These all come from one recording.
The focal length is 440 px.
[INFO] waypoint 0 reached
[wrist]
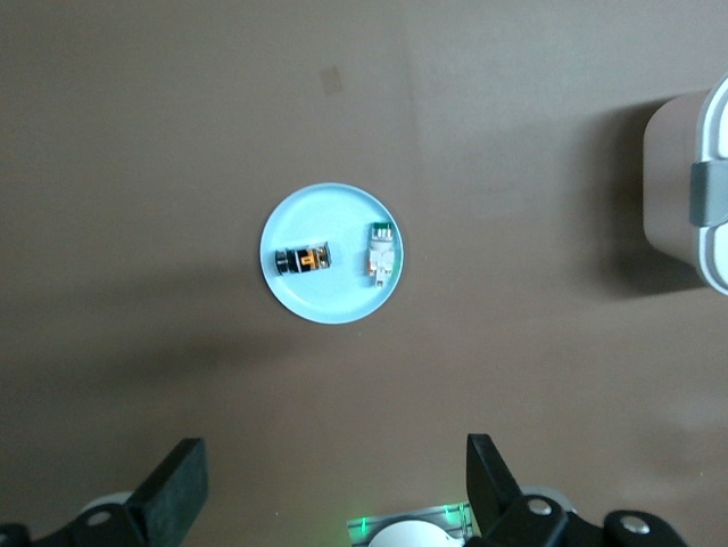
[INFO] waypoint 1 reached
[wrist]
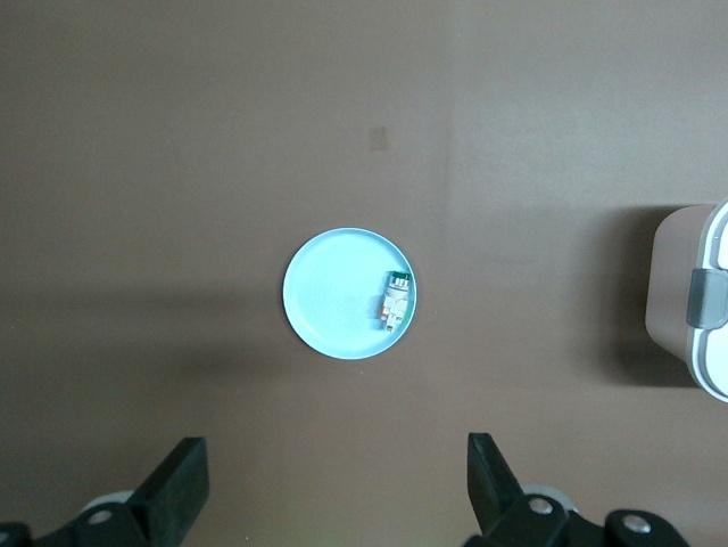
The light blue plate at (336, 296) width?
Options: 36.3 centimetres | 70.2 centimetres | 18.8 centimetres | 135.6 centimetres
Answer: 18.8 centimetres
